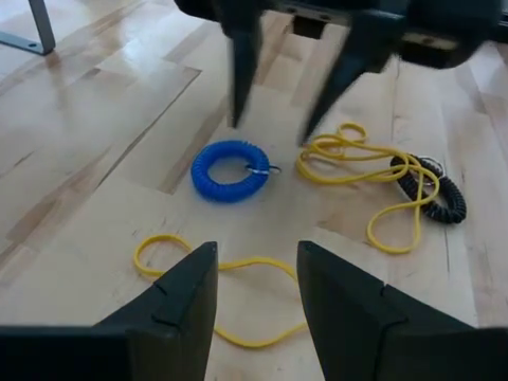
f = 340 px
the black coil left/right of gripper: Right.
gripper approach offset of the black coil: 101 millimetres.
